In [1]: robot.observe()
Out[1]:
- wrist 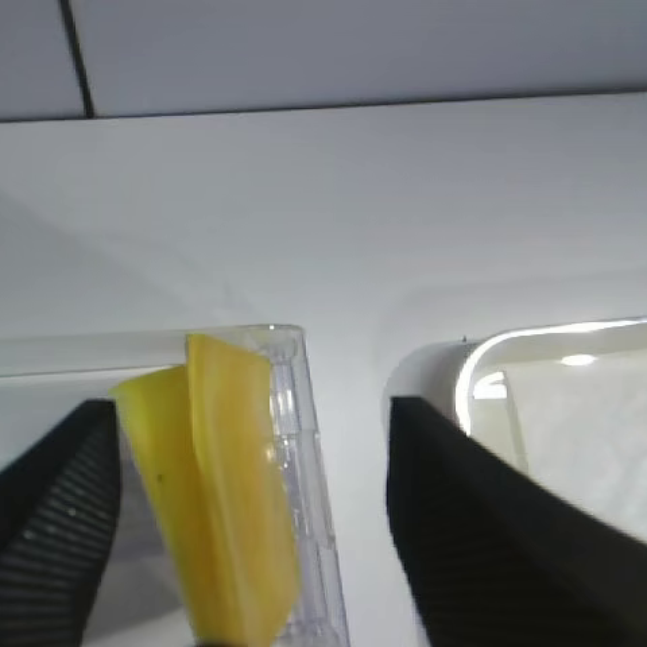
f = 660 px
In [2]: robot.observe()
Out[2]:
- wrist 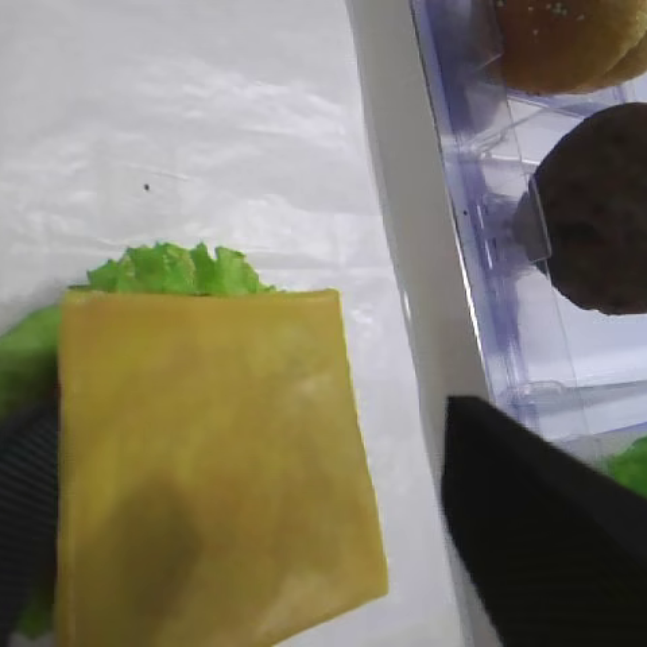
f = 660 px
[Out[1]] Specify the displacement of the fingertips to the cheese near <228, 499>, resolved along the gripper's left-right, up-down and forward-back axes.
You'd move 0.3 inches left, 2.0 inches down and 1.9 inches forward.

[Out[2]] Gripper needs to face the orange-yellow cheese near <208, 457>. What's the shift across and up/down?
Move 0.4 inches left and 0.8 inches down.

